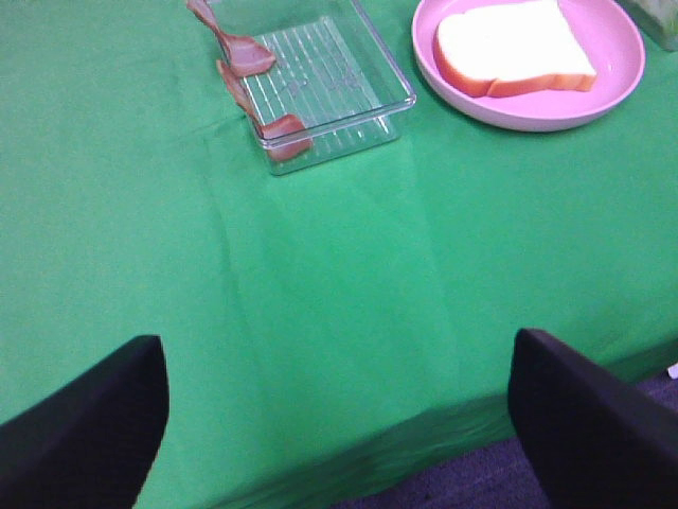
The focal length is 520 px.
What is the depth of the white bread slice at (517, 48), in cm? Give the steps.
Real size ≈ 13.0 cm
Edges: (435, 54), (578, 44)
Size in pixels = √((578 - 435)² + (54 - 44)²) = 143 px
Depth = focal length · real size / size in pixels = 520 · 13.0 / 143 = 47.3 cm
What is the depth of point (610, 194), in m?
0.433
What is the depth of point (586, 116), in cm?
44.1
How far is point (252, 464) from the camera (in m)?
0.325
